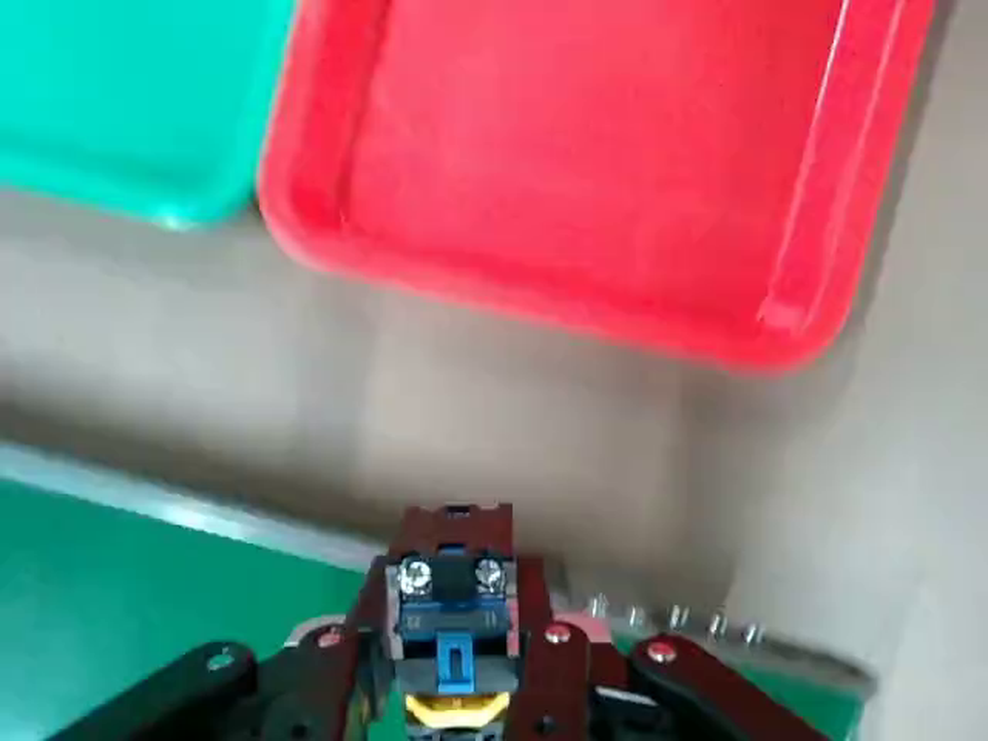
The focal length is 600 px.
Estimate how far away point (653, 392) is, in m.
0.287
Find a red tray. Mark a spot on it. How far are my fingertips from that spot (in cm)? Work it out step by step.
Where the fingertips would meet: at (463, 582), depth ≈ 15.6 cm
Red tray: at (653, 173), depth ≈ 28.3 cm
Forward = object depth - fingertip depth = 28.3 - 15.6 = 12.7 cm
Right of the fingertips ≈ 8.3 cm
Down from the fingertips ≈ -14.9 cm
Distance = sqrt(forward^2 + right^2 + down^2) = sqrt(12.7^2 + 8.3^2 + (-14.9)^2) = 21.3 cm
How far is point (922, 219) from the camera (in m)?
0.279
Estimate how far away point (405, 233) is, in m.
0.291
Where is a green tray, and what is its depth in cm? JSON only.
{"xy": [135, 101], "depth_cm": 29.8}
